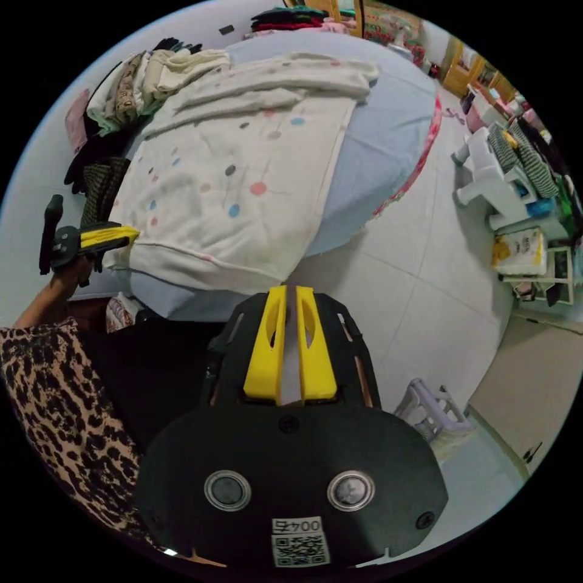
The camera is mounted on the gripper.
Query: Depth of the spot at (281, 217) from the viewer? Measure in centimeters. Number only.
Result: 17.6
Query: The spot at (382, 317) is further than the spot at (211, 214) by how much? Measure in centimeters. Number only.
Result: 68.3
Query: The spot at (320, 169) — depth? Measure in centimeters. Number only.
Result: 16.4
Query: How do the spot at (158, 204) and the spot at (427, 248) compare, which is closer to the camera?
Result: spot at (158, 204)
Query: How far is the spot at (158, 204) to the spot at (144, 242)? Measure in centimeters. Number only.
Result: 7.0
